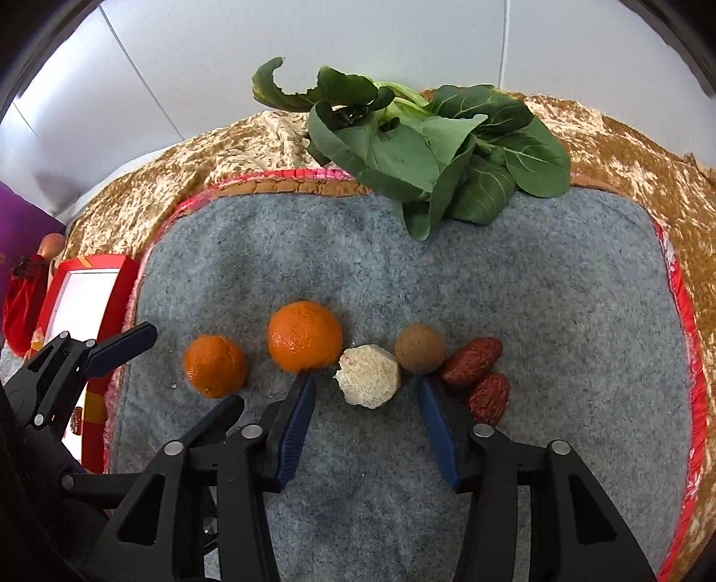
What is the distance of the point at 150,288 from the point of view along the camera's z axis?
162mm

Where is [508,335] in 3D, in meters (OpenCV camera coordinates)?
(0.068, 0.013, 0.117)

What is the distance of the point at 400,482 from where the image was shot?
0.346ft

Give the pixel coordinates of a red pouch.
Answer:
(19,305)

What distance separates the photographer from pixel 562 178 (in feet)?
0.404

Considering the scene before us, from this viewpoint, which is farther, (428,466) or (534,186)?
(534,186)

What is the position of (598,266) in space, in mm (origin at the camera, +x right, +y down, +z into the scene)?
(130, -23, 110)

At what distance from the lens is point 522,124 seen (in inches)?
4.42

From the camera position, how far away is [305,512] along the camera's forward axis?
0.100m

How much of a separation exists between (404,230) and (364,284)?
0.113 ft

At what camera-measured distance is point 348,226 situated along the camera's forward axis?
0.149 m

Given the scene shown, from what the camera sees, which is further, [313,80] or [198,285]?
[313,80]

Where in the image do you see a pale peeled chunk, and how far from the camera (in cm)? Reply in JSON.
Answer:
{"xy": [367, 381], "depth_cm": 11.0}

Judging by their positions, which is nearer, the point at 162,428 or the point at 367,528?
the point at 367,528

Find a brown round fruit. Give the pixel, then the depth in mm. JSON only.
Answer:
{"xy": [419, 348], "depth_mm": 106}

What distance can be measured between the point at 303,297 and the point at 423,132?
107 millimetres

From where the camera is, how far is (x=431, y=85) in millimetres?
195

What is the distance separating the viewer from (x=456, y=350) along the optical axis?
0.392ft

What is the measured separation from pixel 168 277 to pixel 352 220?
140 mm

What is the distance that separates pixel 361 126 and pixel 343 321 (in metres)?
0.107
